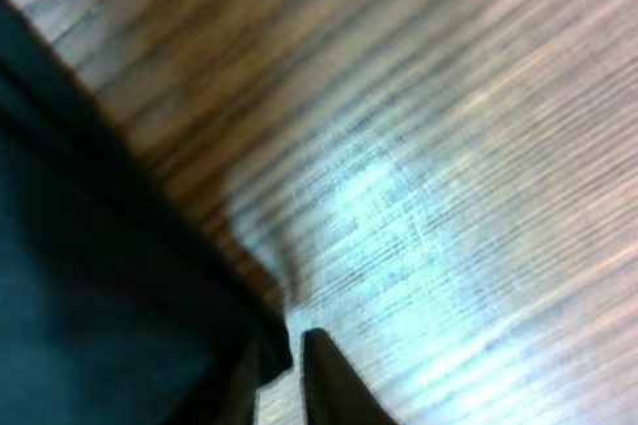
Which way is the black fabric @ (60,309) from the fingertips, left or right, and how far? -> 49 millimeters to the left
